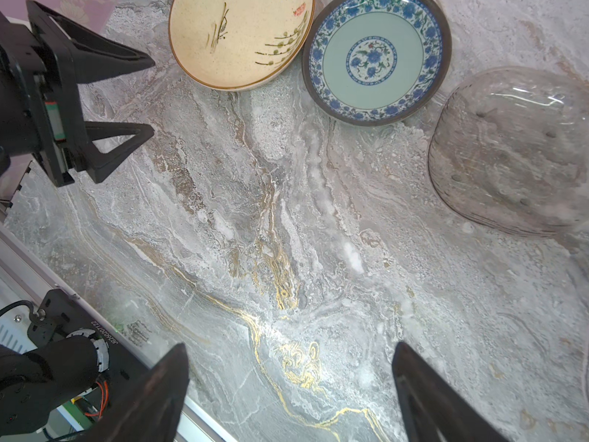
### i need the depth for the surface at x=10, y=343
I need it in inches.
13.3 inches from the camera.

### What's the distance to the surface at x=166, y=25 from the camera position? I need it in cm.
The camera is 33.3 centimetres from the surface at x=166, y=25.

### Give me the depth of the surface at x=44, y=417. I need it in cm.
23.3 centimetres, roughly.

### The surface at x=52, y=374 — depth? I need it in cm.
24.6 centimetres from the camera.

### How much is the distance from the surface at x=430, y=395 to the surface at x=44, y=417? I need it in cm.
Roughly 34.5 centimetres.

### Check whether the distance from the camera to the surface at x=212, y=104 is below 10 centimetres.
no

